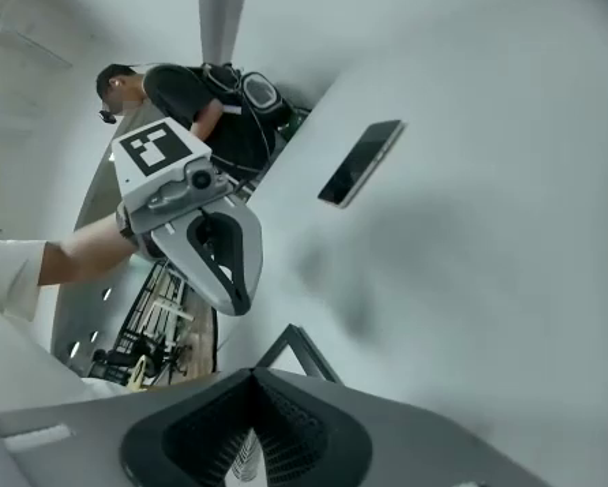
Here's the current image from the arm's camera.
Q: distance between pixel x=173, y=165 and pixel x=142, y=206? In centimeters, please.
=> 4.8 cm
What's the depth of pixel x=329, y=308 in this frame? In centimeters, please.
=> 24.4 cm
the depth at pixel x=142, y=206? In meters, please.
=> 0.150 m
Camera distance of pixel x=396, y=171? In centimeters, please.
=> 29.1 cm
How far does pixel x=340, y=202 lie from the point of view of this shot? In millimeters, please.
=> 340 mm
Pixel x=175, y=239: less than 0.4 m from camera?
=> Yes
